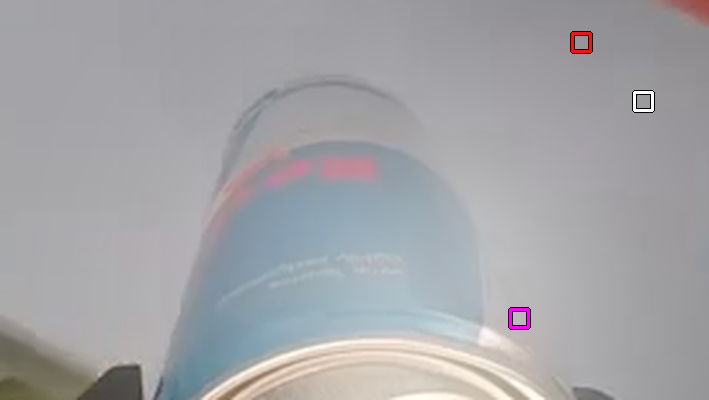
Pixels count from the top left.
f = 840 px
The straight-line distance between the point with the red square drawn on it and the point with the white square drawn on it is 2.4 centimeters.
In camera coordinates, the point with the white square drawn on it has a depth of 24.0 centimeters.
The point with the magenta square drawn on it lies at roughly 27.5 centimeters from the camera.
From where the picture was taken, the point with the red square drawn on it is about 23.6 centimeters away.
